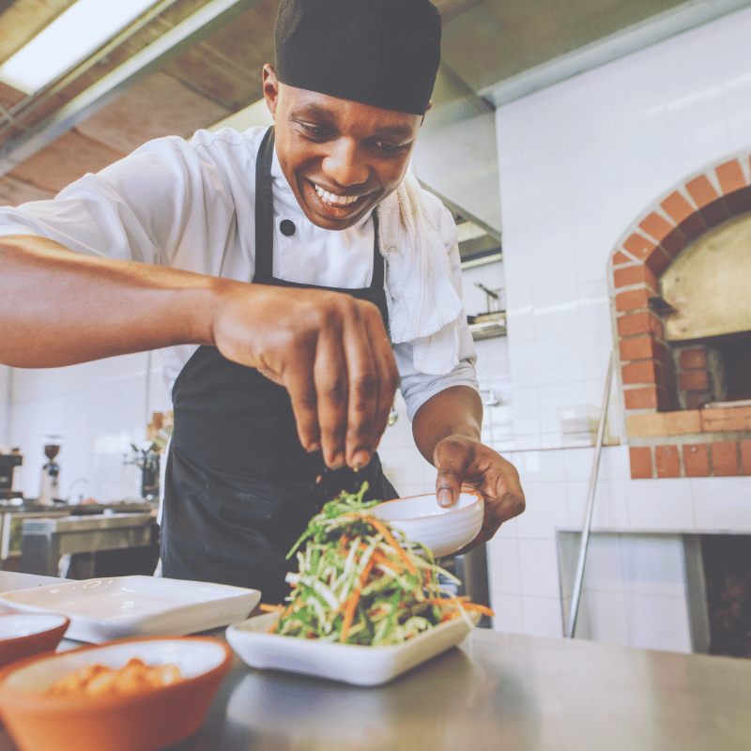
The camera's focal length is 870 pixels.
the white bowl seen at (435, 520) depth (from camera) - 0.9 m
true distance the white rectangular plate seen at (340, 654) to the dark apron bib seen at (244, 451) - 0.5 m
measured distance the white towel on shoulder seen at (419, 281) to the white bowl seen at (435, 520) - 0.5 m
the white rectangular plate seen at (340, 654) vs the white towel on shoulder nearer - the white rectangular plate
